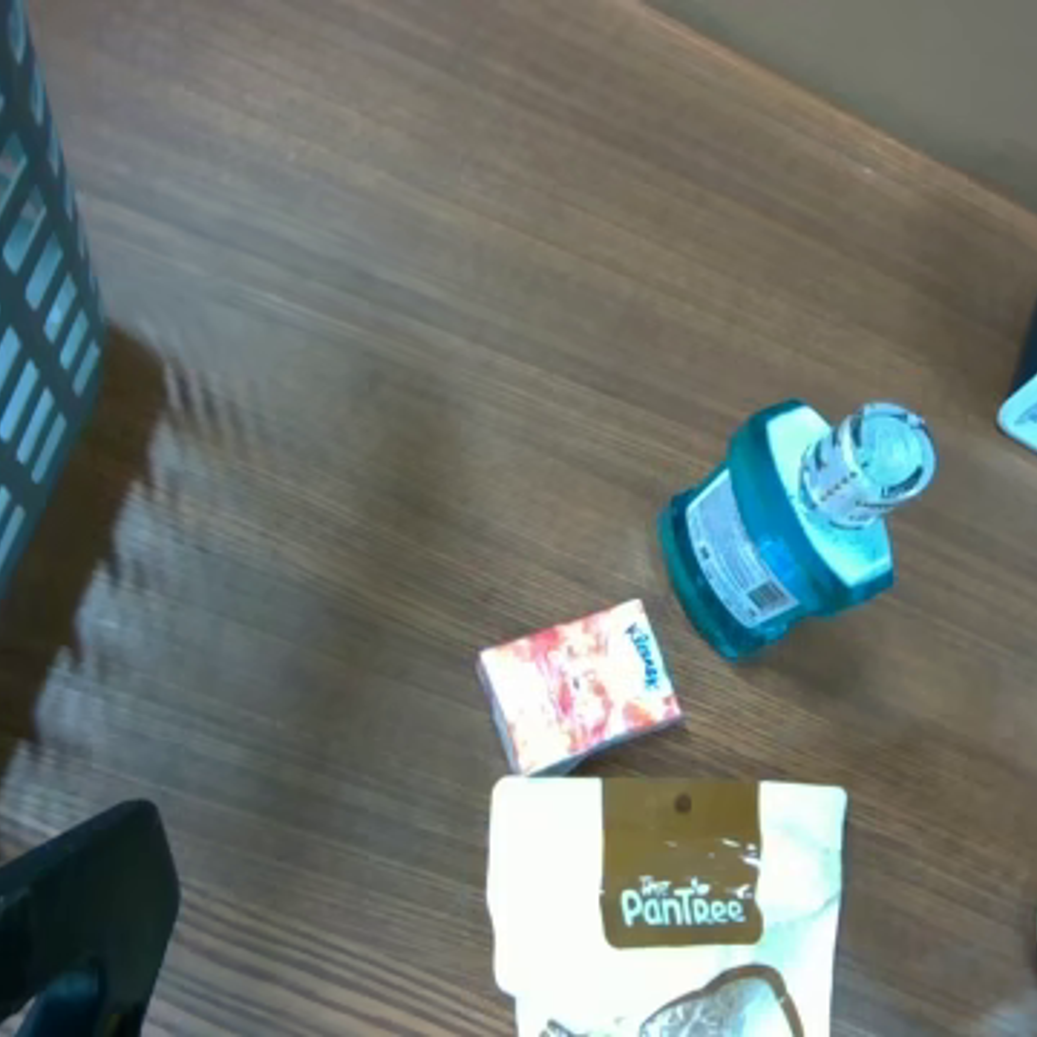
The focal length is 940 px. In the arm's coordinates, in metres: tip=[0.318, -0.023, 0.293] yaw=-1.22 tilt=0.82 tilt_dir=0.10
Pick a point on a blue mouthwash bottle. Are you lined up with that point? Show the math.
Blue mouthwash bottle: at (770, 531)
Going straight down, the gripper lands at: (443, 840)
Error right in the image ≈ 0.094 m
Error up in the image ≈ 0.103 m
Image right, in the arm's axes = (cos(yaw), sin(yaw)) = (cos(-1.22), sin(-1.22)) = (0.344, -0.939)
Image up, in the arm's axes = (-sin(yaw), cos(yaw)) = (0.939, 0.344)
Move = error right * image right + error up * image up = 0.094 * (0.344, -0.939) + 0.103 * (0.939, 0.344) = (0.129, -0.053) m
New position = tip + move = (0.318, -0.023) + (0.129, -0.053) = (0.447, -0.076) m
Distance to move = sqrt(0.129^2 + (-0.053)^2) = 0.139 m
Lined up (within 0.02 m)? 0.139 >= 0.02, so no
